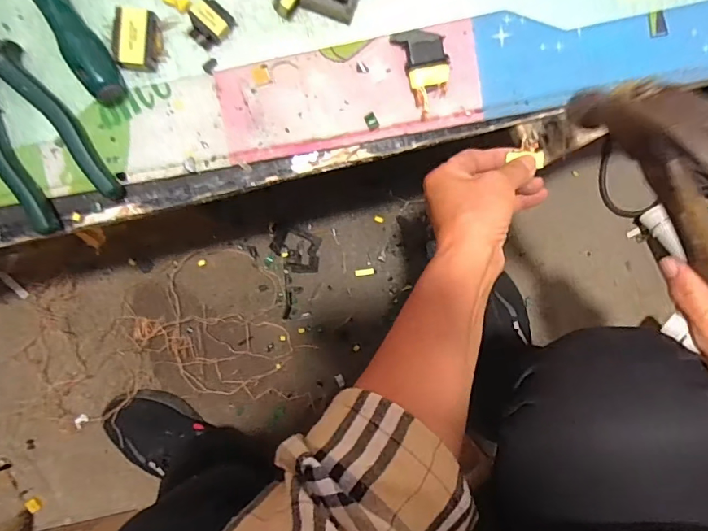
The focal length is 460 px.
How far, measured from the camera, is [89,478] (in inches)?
26.20

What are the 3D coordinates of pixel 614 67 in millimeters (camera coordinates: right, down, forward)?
(204, -156, 375)

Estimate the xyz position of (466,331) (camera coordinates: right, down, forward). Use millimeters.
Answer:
(75, 44, 316)

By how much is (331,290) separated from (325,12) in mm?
387

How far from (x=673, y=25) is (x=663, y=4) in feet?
0.061

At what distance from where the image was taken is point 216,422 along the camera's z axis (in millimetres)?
665

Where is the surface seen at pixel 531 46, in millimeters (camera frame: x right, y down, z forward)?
(139, -172, 371)

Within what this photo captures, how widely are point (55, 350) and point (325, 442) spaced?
1.794 feet

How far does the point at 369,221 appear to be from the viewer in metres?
0.668

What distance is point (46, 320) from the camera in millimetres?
635

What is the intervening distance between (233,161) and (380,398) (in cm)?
21.9

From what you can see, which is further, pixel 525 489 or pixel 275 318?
pixel 275 318

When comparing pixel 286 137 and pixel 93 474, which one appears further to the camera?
pixel 93 474

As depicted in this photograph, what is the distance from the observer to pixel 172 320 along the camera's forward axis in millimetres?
649

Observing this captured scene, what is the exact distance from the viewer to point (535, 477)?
31.2 centimetres

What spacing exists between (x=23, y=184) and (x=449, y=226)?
325 millimetres

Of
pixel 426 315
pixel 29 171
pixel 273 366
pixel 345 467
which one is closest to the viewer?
pixel 345 467

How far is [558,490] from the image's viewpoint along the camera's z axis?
306mm

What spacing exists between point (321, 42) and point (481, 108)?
137 mm

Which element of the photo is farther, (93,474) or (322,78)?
(93,474)

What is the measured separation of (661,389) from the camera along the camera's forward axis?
0.263 metres

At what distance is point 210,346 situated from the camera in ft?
2.142

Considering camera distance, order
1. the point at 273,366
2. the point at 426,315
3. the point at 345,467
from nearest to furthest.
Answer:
the point at 345,467
the point at 426,315
the point at 273,366
